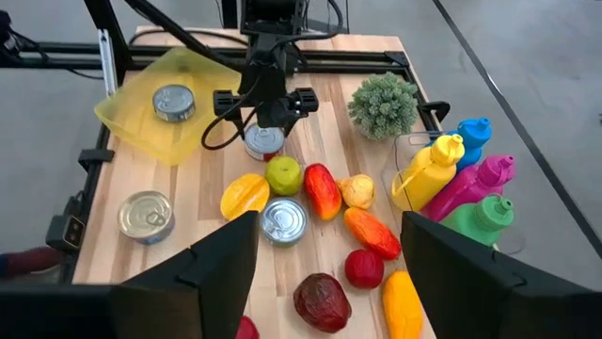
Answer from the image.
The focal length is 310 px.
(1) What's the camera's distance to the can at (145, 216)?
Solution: The depth is 20.1 in.
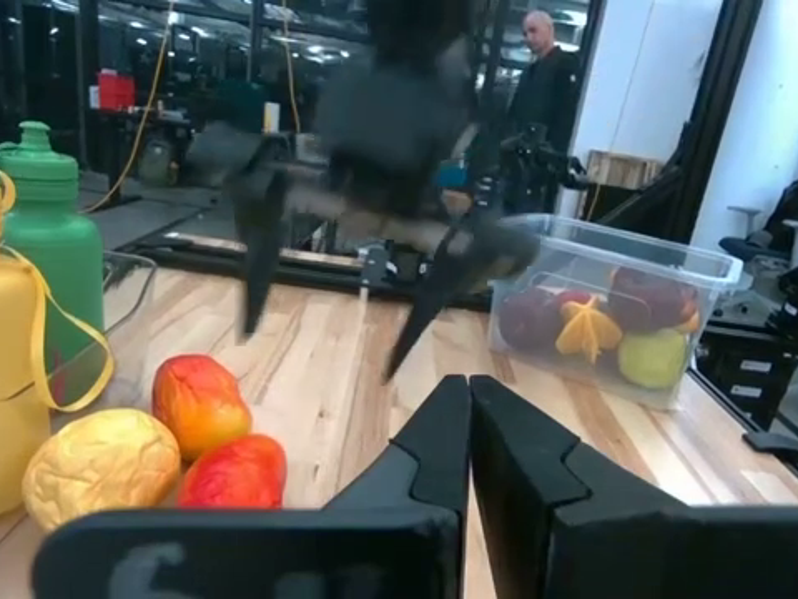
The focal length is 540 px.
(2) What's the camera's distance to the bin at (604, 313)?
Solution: The depth is 22.1 in.
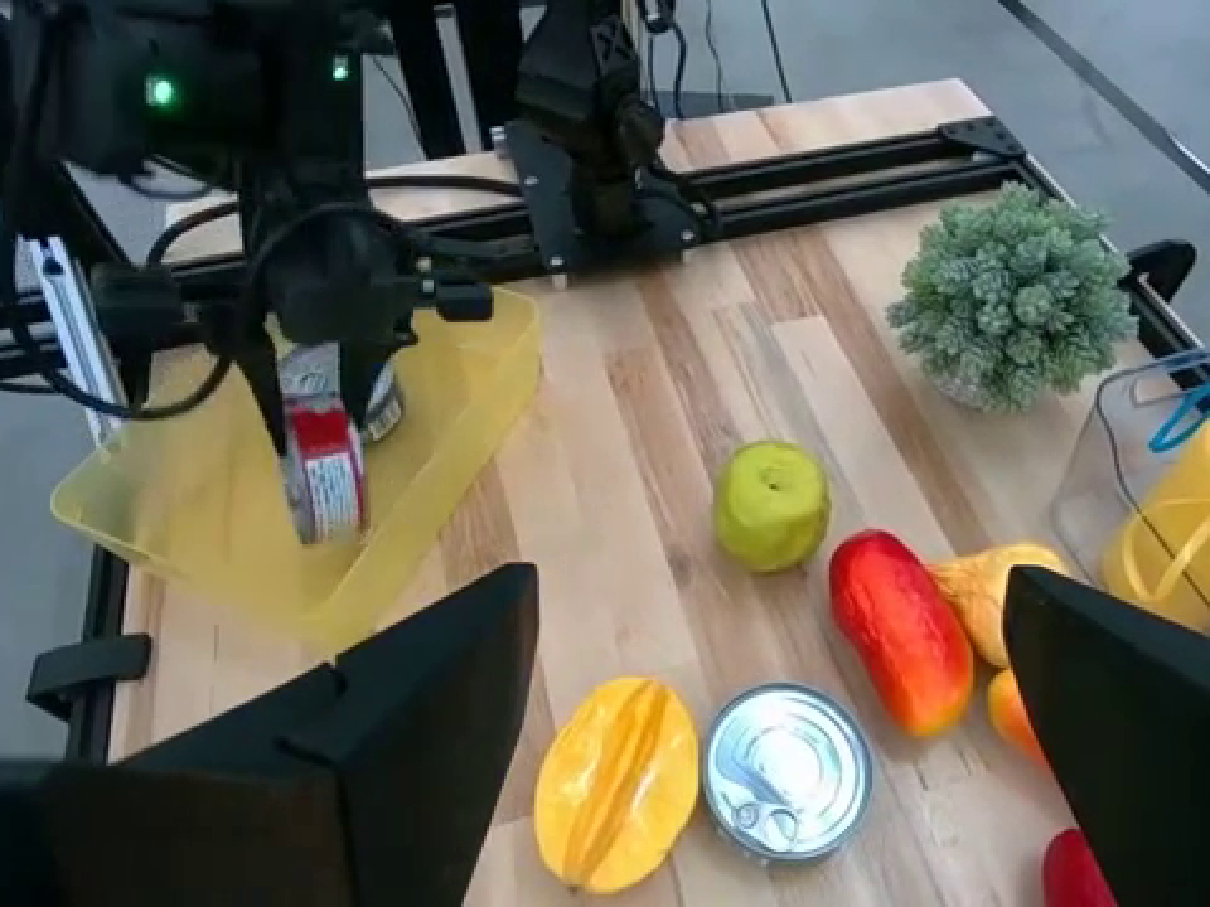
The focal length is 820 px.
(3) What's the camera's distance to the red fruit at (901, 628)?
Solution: The depth is 17.0 in.
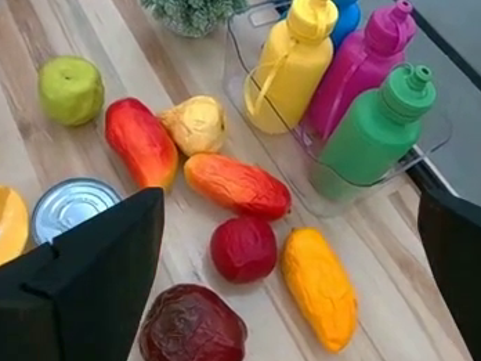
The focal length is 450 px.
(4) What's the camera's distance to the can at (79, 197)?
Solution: The depth is 17.3 in.
